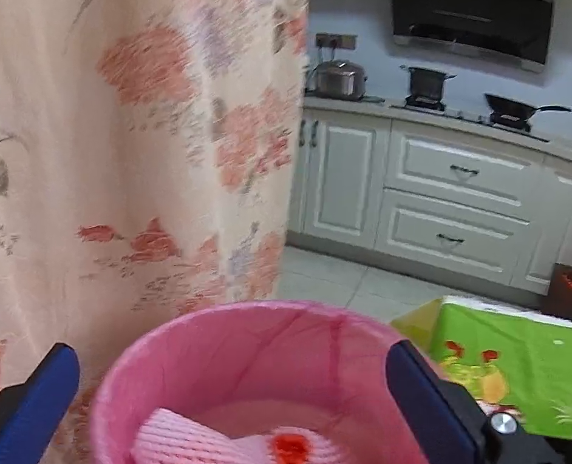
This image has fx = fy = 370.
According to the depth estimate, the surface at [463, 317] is 45.2 cm from the camera.
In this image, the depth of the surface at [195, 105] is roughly 30.9 cm.
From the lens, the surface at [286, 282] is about 170.9 cm away.
